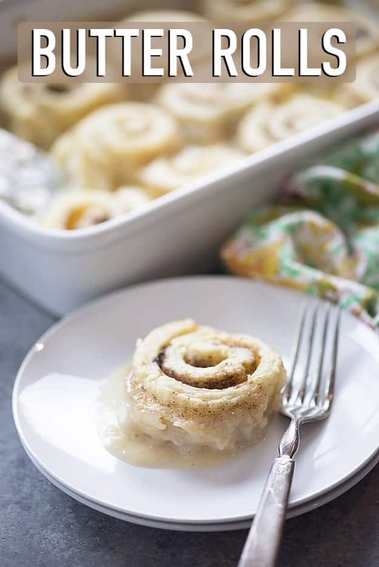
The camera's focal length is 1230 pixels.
A grasp on the swirled pastry roll at pixel 203,387 requires a jaw opening of about 6.5 centimetres.
The camera is separated from the swirled pastry roll at pixel 203,387 by 52.0 centimetres.
The estimated depth of the fork tine at pixel 333,366 from the camera is 55.0 centimetres.
